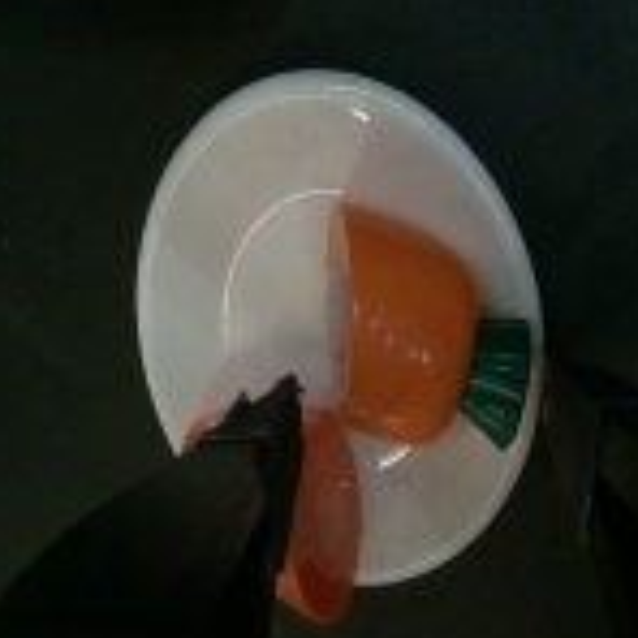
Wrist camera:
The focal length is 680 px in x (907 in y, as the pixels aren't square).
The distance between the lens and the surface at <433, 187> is fourteen centimetres.
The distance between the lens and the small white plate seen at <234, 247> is seventeen centimetres.
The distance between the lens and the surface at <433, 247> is fourteen centimetres.
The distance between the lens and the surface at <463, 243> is fifteen centimetres.
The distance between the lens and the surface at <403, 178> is fifteen centimetres.
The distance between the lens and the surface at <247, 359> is seventeen centimetres.
